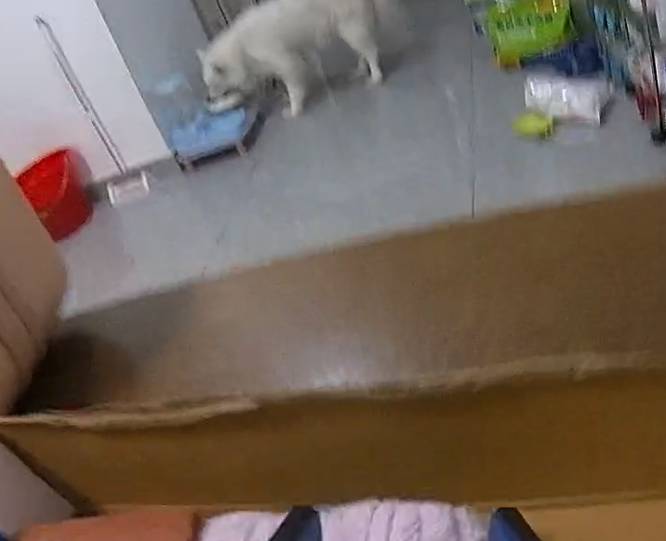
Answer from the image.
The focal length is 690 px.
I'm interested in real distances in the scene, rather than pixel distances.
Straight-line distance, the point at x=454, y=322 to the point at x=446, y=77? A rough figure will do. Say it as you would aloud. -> Two hundred forty-five centimetres
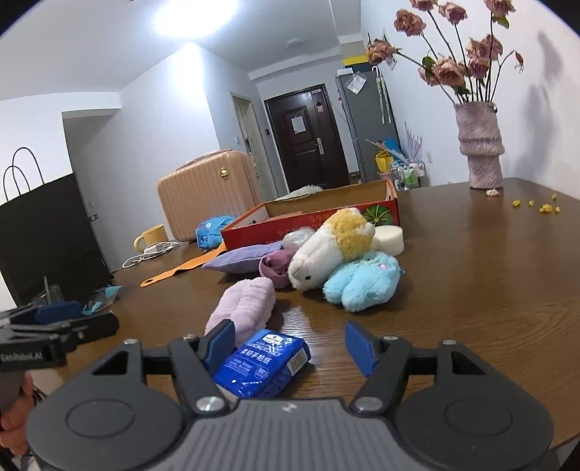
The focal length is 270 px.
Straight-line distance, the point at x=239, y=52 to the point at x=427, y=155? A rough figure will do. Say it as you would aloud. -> Three hundred eleven centimetres
